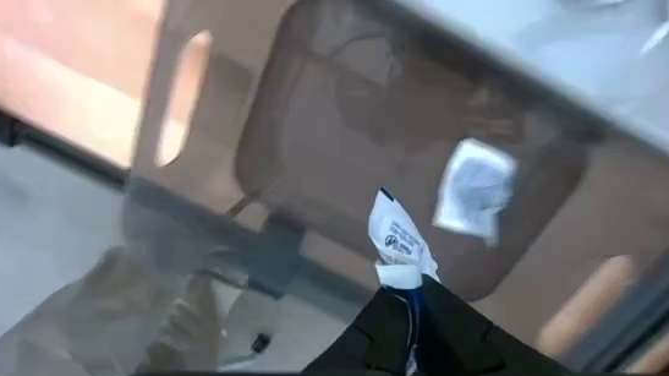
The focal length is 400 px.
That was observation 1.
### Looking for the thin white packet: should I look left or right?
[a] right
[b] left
a

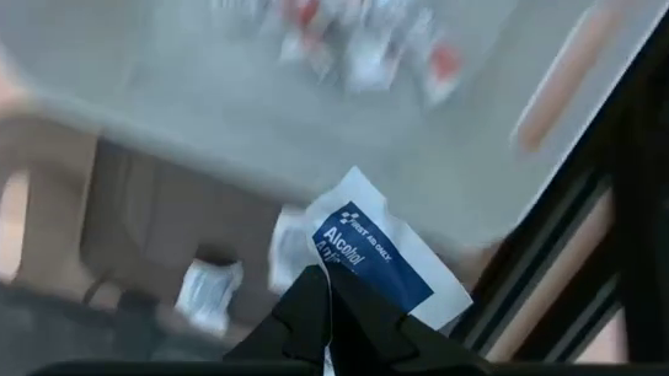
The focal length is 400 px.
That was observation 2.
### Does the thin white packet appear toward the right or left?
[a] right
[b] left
b

